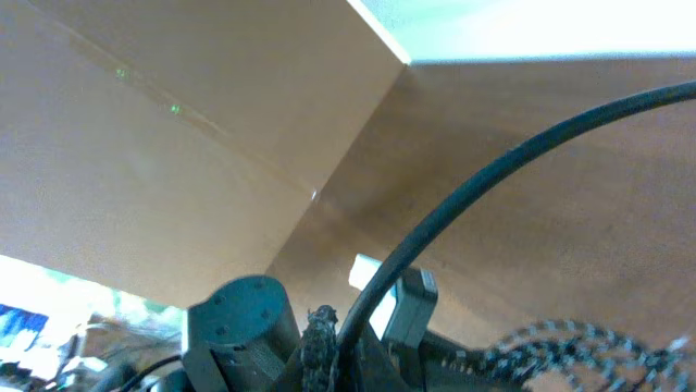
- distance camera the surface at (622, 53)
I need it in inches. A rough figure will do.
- 20 inches, roughly.
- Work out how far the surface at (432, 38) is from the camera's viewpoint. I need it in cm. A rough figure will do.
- 77 centimetres, roughly.
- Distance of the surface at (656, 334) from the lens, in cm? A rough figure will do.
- Approximately 34 centimetres.
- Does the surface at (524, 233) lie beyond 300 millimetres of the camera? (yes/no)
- yes
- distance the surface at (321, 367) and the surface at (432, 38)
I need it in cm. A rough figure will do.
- approx 82 centimetres
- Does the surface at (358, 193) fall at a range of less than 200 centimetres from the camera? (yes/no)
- yes
